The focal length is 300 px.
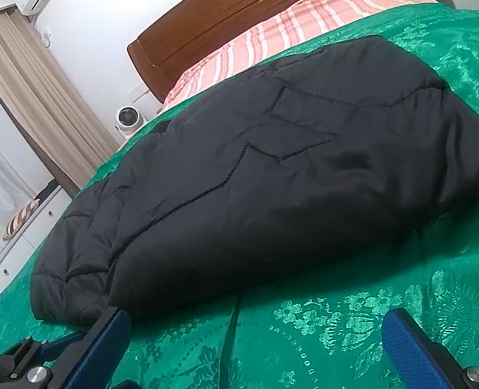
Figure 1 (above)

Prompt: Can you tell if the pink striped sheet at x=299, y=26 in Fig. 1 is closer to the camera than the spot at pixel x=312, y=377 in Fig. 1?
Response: no

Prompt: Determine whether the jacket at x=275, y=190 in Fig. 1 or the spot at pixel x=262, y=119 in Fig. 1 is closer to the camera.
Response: the jacket at x=275, y=190 in Fig. 1

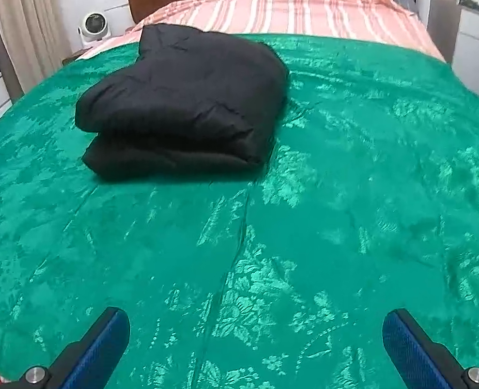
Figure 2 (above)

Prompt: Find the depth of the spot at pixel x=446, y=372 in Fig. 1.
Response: 5.5cm

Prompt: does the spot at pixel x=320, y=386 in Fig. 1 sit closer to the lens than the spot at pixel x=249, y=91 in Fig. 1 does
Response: yes

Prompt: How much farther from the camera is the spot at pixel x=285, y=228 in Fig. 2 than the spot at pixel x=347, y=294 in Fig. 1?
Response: 17.2cm

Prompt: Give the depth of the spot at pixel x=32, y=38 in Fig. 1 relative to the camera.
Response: 212.5cm

